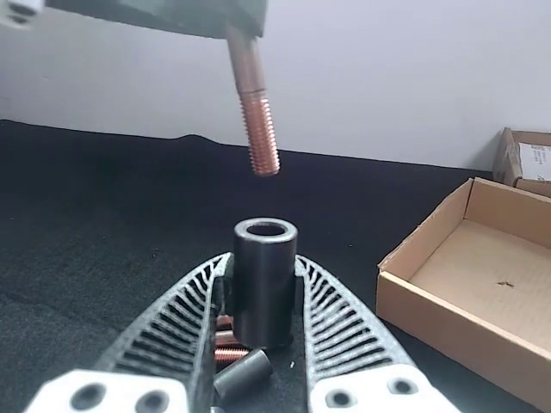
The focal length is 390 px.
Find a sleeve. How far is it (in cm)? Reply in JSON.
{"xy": [264, 297], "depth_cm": 12.0}
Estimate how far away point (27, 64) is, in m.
0.560
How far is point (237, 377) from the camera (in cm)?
22.9
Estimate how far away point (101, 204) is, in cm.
42.5
